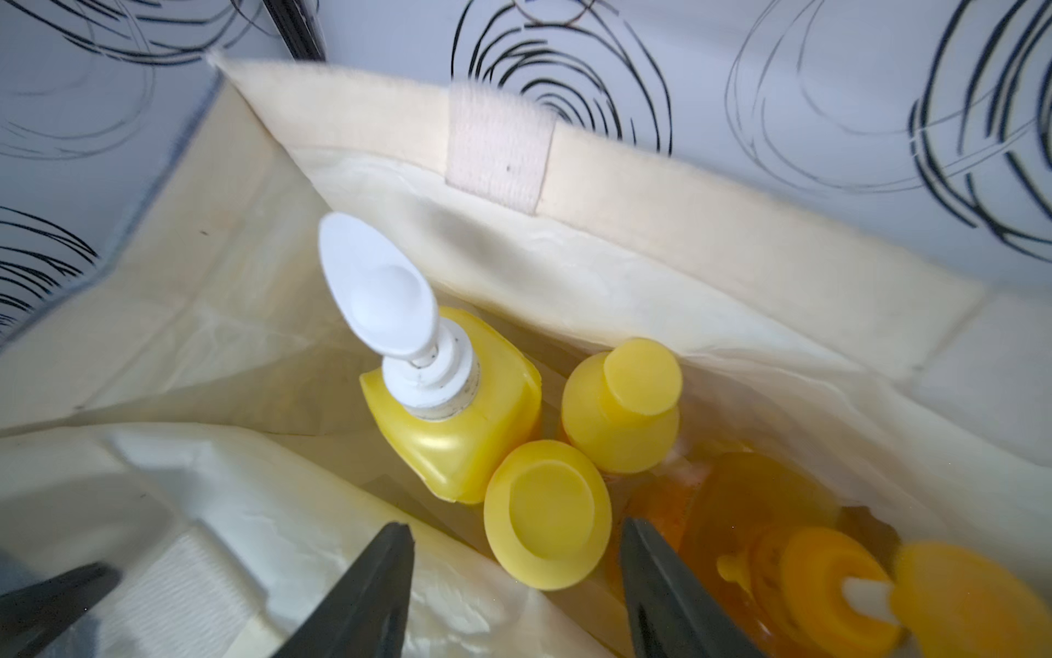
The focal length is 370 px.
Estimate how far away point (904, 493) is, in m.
0.132
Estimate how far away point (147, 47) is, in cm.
44.7
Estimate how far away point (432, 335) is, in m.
0.097
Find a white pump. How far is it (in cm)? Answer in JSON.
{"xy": [381, 291], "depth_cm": 9.9}
